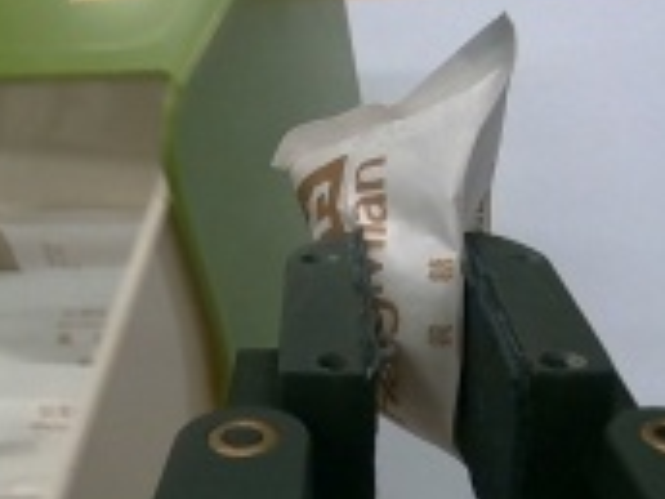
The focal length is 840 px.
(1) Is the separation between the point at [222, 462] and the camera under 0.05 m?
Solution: No
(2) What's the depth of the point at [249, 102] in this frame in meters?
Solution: 0.174
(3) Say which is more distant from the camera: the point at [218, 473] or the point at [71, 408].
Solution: point at [71, 408]
